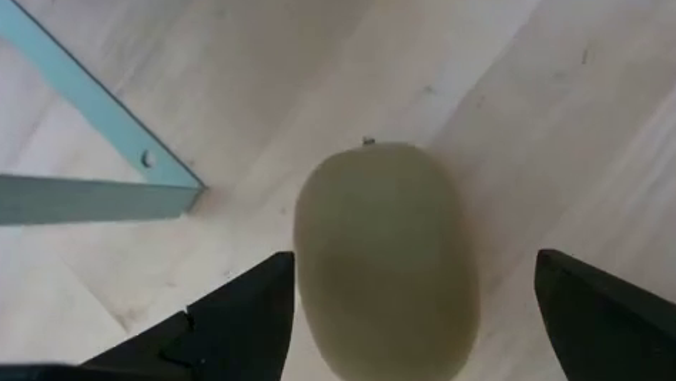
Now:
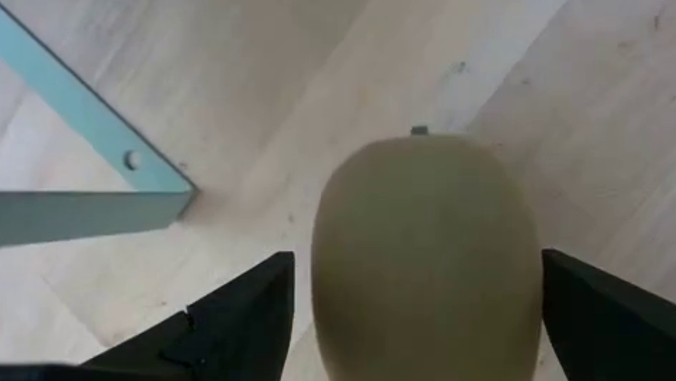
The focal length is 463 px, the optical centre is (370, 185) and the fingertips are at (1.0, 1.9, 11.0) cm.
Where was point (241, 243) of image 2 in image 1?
[240, 233]
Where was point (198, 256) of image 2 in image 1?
[205, 244]
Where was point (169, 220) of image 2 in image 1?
[178, 212]
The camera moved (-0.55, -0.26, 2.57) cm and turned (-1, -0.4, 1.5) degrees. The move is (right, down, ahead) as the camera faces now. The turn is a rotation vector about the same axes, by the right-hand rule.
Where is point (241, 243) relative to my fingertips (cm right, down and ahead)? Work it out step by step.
Match in image 1: (240, 233)
Lens distortion: small
Corrected for the turn = (240, 233) rotated by (1, 0.4, -1.5) degrees = (245, 228)
Disparity in y = 228 - 243 = -15 px
Pixels from centre = 228 - 185 = 43 px
Depth = (focal length * move down - pixels from centre * move ahead) / disparity = (463 * (-0.26) - 43 * 2.57) / (-15) = (-120.38 - 110.51) / (-15) = -230.89 / (-15) = 15.4 cm
Right of the camera = (x - centre x) * depth / focal length = (241 - 370) * 15.4 / 463 = -4.3 cm
Down from the camera = (y - centre y) * depth / focal length = (243 - 185) * 15.4 / 463 = 1.9 cm
Offset = (right, down, depth) - fingertips = (-4.3, 1.9, 15.4) - (1.0, 1.9, 11.0) = (-5.3, 0.0, 4.4) cm
Is that point where the fingertips would close? no
